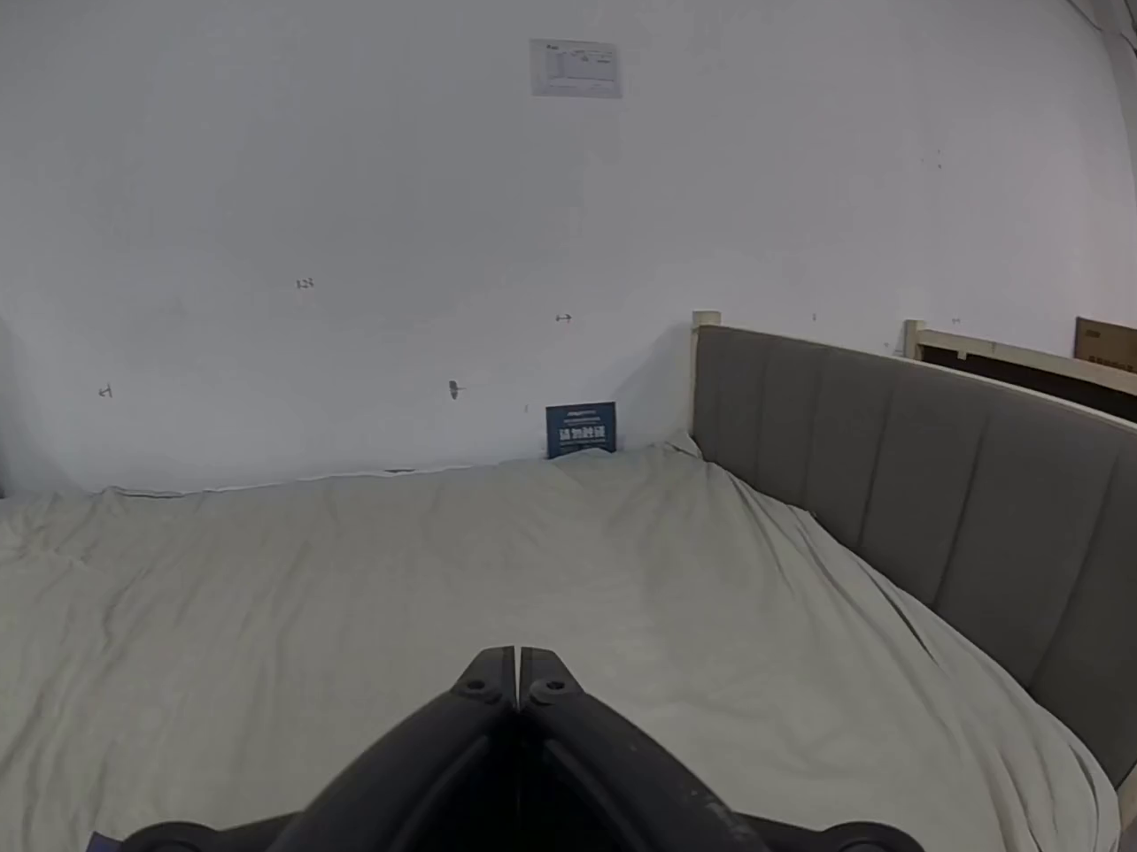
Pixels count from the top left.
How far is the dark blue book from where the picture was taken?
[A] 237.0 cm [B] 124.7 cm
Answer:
[B] 124.7 cm
